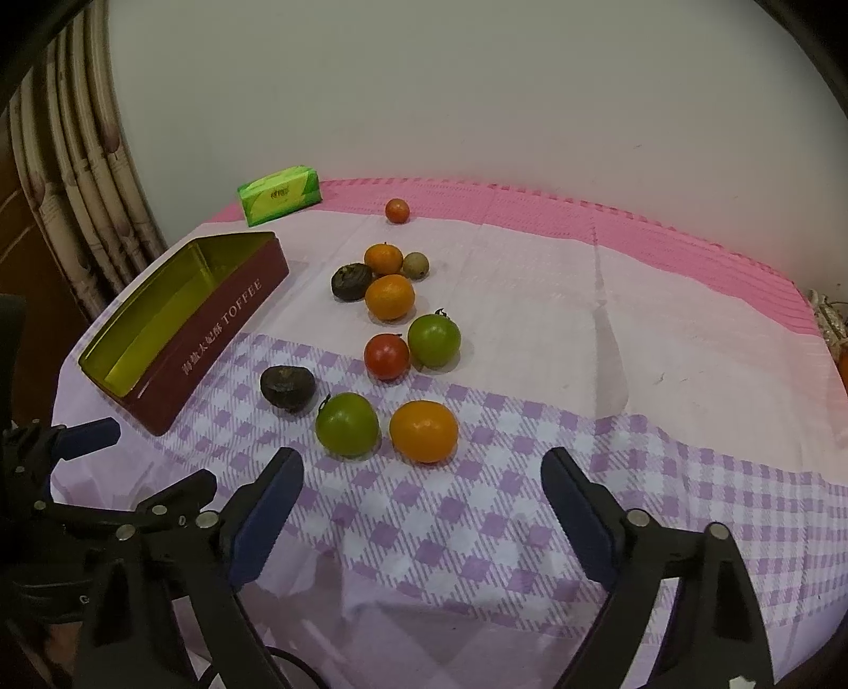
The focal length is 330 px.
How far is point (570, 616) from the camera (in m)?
0.12
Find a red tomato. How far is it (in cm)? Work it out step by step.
Pixel: (387, 356)
Edges: (387, 333), (387, 382)
Size in the image = 382 - 333 = 49 px
True size: about 3.3 cm
Depth = focal length * true size / size in the image = 330 * 3.3 / 49 = 22.2 cm
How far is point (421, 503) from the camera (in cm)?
16.7
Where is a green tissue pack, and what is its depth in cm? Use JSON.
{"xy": [280, 195], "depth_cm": 44.2}
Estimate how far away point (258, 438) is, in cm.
20.1
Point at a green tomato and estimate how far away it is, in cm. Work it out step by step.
Pixel: (347, 424)
Edges: (340, 393), (353, 459)
Size in the image = sqrt((353 - 340)^2 + (459 - 393)^2) = 67 px
True size: about 3.9 cm
Depth = focal length * true size / size in the image = 330 * 3.9 / 67 = 19.2 cm
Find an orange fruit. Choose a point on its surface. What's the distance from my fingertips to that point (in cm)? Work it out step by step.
Where the fingertips would meet: at (424, 451), depth: about 12.9 cm
Orange fruit: at (424, 431), depth: about 17.1 cm
Forward = object depth - fingertip depth = 17.1 - 12.9 = 4.2 cm
Right of the fingertips: about 0.0 cm
Down from the fingertips: about 0.0 cm
Straight-line distance = sqrt(forward^2 + right^2 + down^2) = sqrt(4.2^2 + 0.0^2 + 0.0^2) = 4.2 cm
